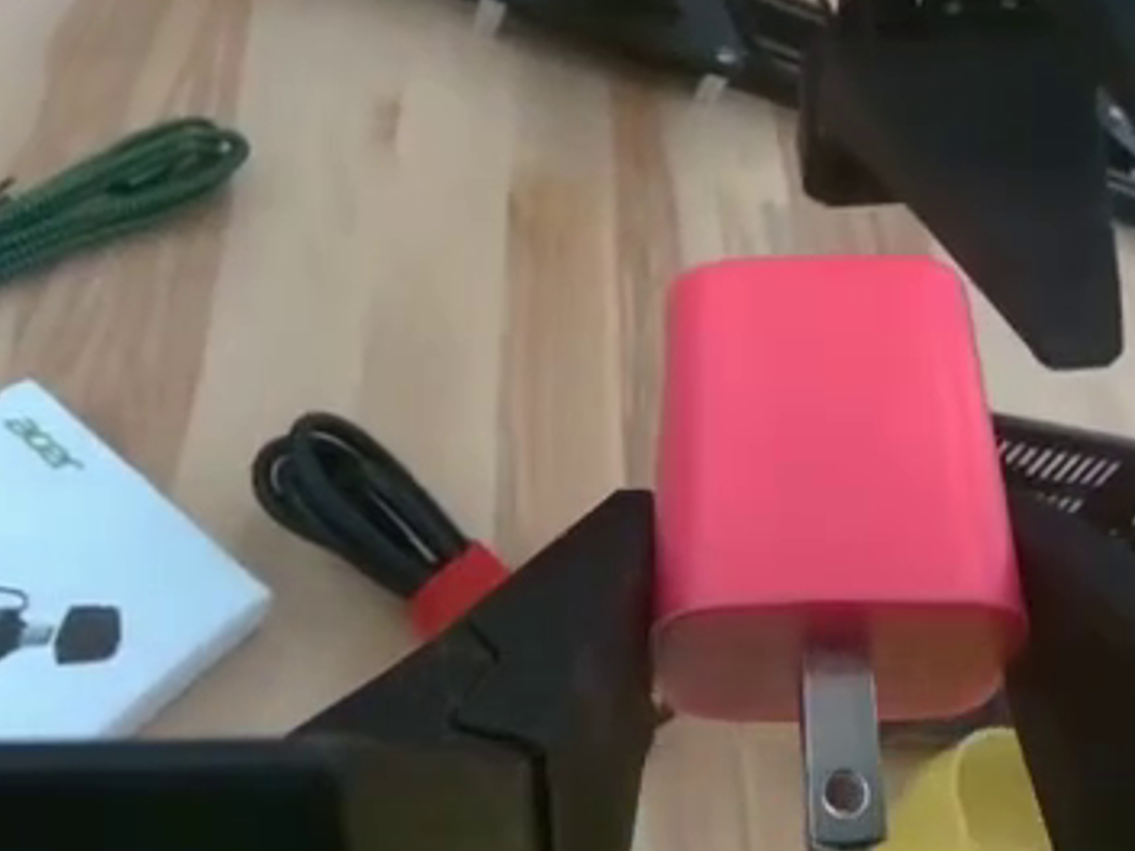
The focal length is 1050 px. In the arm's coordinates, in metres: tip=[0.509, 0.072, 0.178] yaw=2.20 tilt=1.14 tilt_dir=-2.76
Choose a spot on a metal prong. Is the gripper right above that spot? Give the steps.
Metal prong: pixel (836, 762)
Going straight down, the gripper lands at: (826, 527)
Gap right in the picture ≈ -0.004 m
Gap up in the picture ≈ -0.026 m
Picture right, in the arm's axes = (cos(yaw), sin(yaw)) = (cos(2.20), sin(2.20)) = (-0.589, 0.808)
Picture up, in the arm's axes = (-sin(yaw), cos(yaw)) = (-0.808, -0.589)
Move = gap right × picture right + gap up × picture up = -0.004 × (-0.589, 0.808) + (-0.026) × (-0.808, -0.589) = (0.023, 0.012) m
New position = tip + move = (0.509, 0.072) + (0.023, 0.012) = (0.532, 0.084) m
Distance to move = √(0.023² + 0.012²) = 0.026 m
Lined up (within 0.02 m)? 0.026 ≥ 0.02, so no
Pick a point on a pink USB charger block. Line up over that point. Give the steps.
Pink USB charger block: pixel (836, 491)
Going straight down, the gripper lands at: (826, 527)
Gap right in the picture ≈ -0.008 m
Gap up in the picture ≈ -0.006 m (measured parallel to the ground, though from here the point appears above the landing spot)
Picture right, in the arm's axes = (cos(yaw), sin(yaw)) = (cos(2.20), sin(2.20)) = (-0.589, 0.808)
Picture up, in the arm's axes = (-sin(yaw), cos(yaw)) = (-0.808, -0.589)
Move = gap right × picture right + gap up × picture up = -0.008 × (-0.589, 0.808) + (-0.006) × (-0.808, -0.589) = (0.010, -0.003) m
New position = tip + move = (0.509, 0.072) + (0.010, -0.003) = (0.519, 0.069) m
Distance to move = √(0.010² + (-0.003)²) = 0.010 m
Lined up before the move (within 0.02 m)? 0.010 < 0.02, so yes
